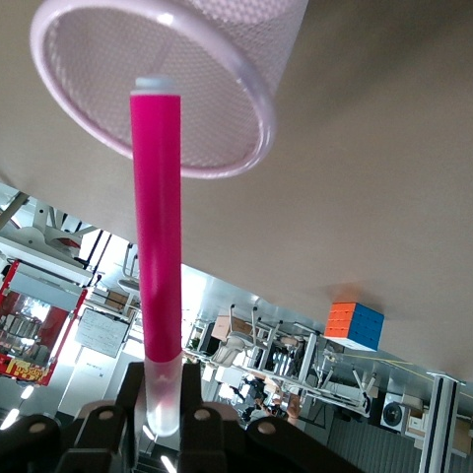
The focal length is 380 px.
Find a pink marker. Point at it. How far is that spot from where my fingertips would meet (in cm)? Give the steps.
Where the fingertips would meet: pixel (163, 385), depth ≈ 16.4 cm
Pink marker: pixel (158, 246), depth ≈ 12.3 cm
Forward = object depth - fingertip depth = 12.3 - 16.4 = -4.1 cm
Right of the fingertips ≈ 0.1 cm
Down from the fingertips ≈ -6.0 cm
Total distance = √(forward² + right² + down²) = √((-4.1)² + 0.1² + (-6.0)²) = 7.3 cm
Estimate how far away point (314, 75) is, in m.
0.216
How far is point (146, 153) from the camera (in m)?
0.113
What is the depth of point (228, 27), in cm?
10.4
